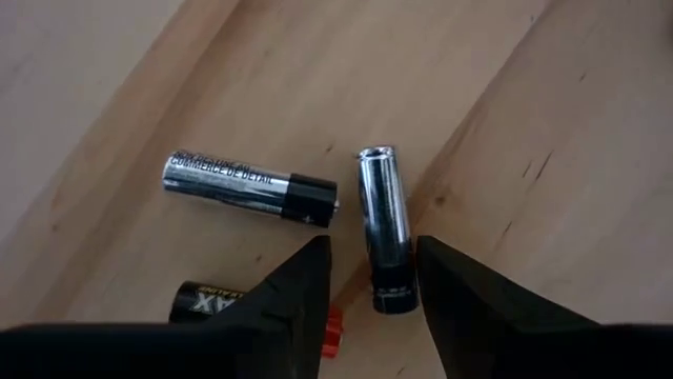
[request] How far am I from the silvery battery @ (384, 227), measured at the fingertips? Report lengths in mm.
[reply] 18 mm
